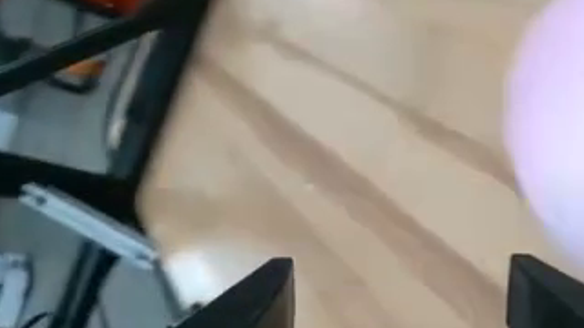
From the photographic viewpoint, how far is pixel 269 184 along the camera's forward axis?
42.8 cm

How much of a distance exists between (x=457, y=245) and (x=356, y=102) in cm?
12.4

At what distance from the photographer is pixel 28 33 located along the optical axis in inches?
100.02

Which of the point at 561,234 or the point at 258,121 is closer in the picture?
the point at 561,234

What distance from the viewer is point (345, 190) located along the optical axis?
0.350 metres

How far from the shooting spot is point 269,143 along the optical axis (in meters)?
0.444

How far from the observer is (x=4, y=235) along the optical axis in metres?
4.841

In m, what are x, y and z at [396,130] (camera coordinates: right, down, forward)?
(0.058, -0.018, 0.323)

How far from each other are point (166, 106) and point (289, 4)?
22.4cm

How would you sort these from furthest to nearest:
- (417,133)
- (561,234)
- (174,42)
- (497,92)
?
(174,42)
(417,133)
(497,92)
(561,234)

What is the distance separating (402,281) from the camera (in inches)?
11.52

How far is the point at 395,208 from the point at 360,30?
0.130m

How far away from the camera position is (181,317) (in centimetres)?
50.0

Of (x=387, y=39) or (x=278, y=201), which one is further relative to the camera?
(x=278, y=201)

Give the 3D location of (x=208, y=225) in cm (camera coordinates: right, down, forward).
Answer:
(-6.8, 5.1, 49.9)

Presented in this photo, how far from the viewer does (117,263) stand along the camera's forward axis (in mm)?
670

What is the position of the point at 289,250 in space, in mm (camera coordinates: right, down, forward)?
(-1, 57, 386)

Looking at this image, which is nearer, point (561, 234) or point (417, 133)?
point (561, 234)

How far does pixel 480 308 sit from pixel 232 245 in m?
0.240

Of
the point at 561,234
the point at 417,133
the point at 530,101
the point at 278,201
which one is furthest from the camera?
the point at 278,201

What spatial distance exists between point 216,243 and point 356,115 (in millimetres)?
181

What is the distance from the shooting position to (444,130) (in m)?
0.293

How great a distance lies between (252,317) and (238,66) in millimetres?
463
